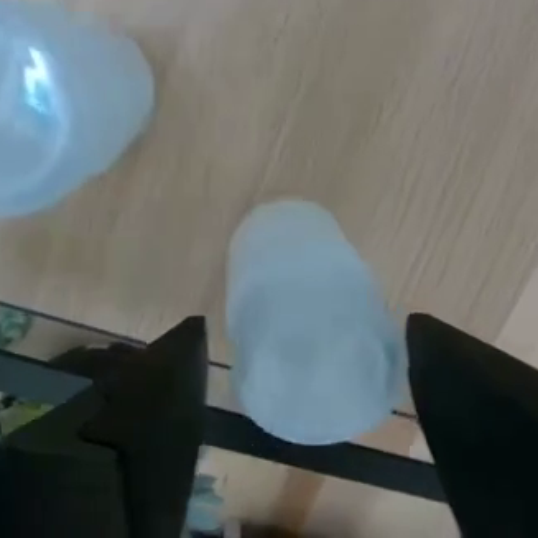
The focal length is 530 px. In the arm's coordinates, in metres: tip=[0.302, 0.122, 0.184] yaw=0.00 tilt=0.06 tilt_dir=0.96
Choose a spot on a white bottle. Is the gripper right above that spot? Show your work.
White bottle: pixel (290, 367)
Where the gripper would land: (305, 340)
Offset right in the picture: about -0.005 m
Offset up in the picture: about 0.003 m
Picture right, in the arm's axes = (cos(yaw), sin(yaw)) = (cos(0.00), sin(0.00)) = (1.000, 0.000)
Picture up, in the arm's axes = (-sin(yaw), cos(yaw)) = (0.000, 1.000)
Move = offset right * picture right + offset up * picture up = -0.005 * (1.000, 0.000) + 0.003 * (0.000, 1.000) = (-0.005, 0.003) m
New position = tip + move = (0.302, 0.122) + (-0.005, 0.003) = (0.297, 0.125) m
Distance to move = sqrt((-0.005)^2 + 0.003^2) = 0.006 m
Lined up (within 0.02 m)? 0.006 < 0.02, so yes
